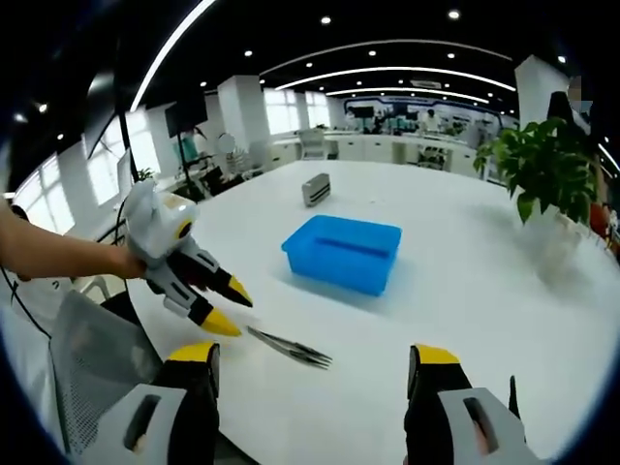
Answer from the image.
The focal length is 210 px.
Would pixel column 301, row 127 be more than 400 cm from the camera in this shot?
Yes
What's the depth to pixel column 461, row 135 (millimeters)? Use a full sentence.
Measured from the camera, pixel column 461, row 135 is 3437 mm away.
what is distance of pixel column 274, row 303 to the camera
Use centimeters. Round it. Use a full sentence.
The depth of pixel column 274, row 303 is 29 cm.
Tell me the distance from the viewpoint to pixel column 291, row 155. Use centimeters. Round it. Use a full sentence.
The range from the camera to pixel column 291, row 155 is 317 cm.
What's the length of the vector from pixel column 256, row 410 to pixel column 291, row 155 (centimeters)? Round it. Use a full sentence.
Going straight from pixel column 256, row 410 to pixel column 291, row 155 covers 348 cm.
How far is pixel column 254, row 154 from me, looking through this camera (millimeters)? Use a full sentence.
From the lens, pixel column 254, row 154 is about 2355 mm away.
